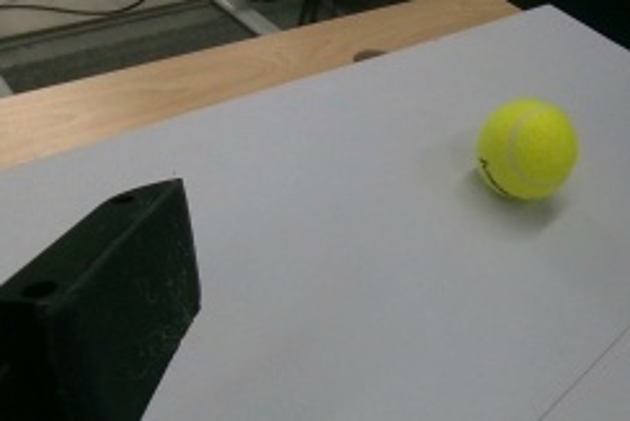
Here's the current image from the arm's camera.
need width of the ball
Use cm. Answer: ~6.3 cm
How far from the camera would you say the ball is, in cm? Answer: ~34.6 cm
